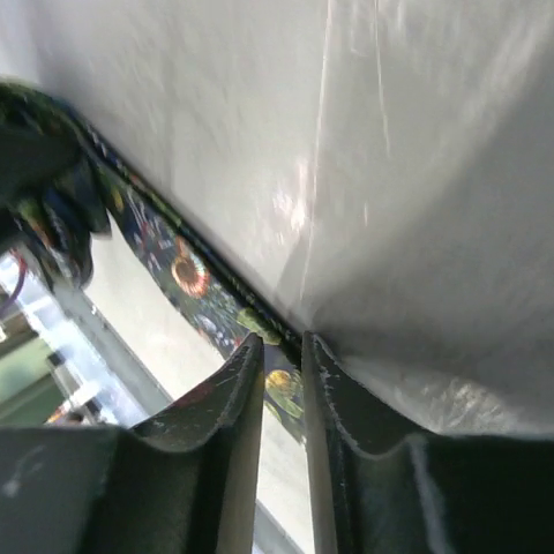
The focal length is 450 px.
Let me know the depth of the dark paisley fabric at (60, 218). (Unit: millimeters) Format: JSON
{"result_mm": 191}
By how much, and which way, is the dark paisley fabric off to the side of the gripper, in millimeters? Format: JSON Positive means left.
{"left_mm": 96}
